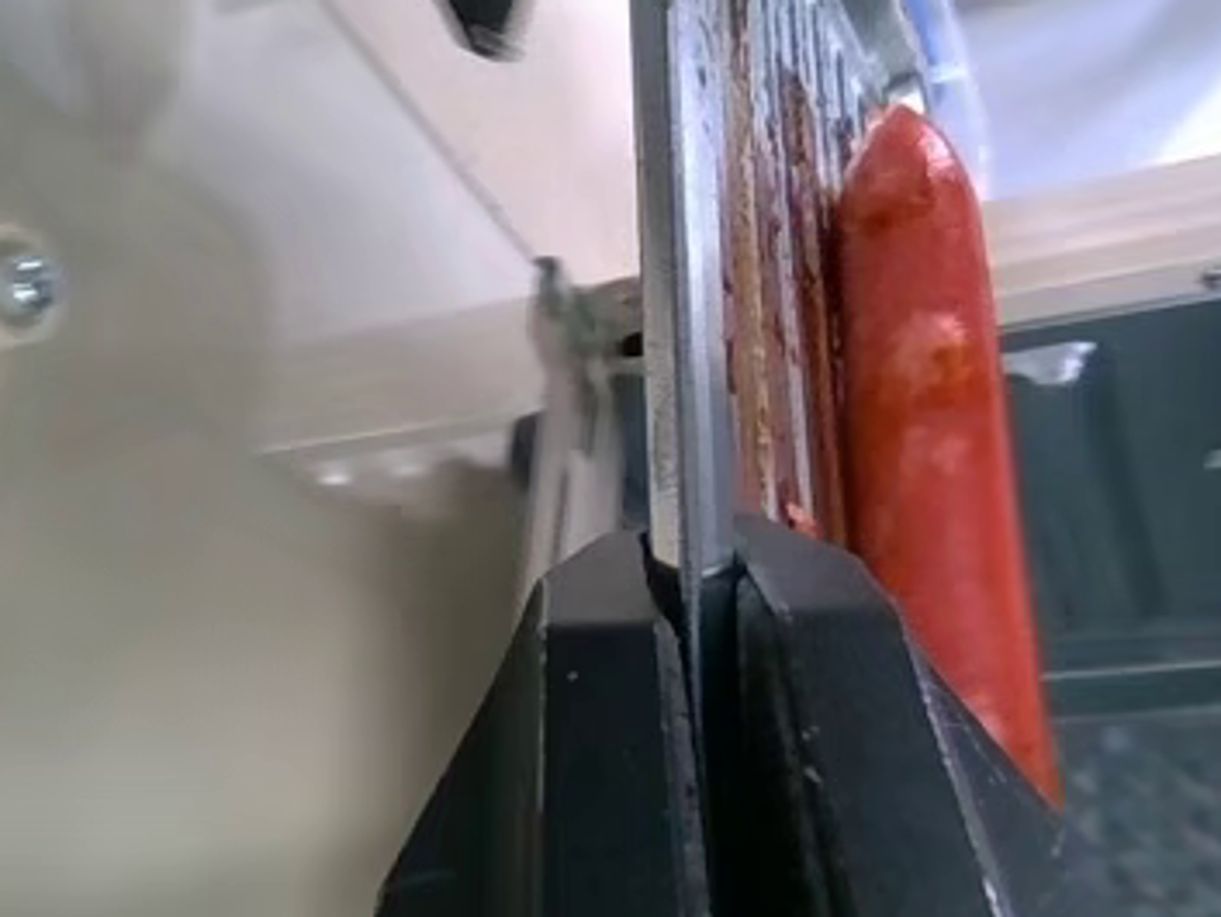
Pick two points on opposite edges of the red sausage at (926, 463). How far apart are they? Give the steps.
True span: about 1.7 cm
Edge pixels: (849, 474), (1007, 452)
Span in pixels = sqrt((1007 - 849)^2 + (474 - 452)^2) = 160 px
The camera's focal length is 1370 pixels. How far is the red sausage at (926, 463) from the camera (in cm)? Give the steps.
Depth = focal length * true span / span in pixels = 1370 * 1.7 / 160 = 14.6 cm
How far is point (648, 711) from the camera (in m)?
0.068
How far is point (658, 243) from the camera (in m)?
0.085
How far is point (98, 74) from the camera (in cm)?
24.0
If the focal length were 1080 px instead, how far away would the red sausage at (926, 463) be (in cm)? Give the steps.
Depth = focal length * true span / span in pixels = 1080 * 1.7 / 160 = 11.5 cm
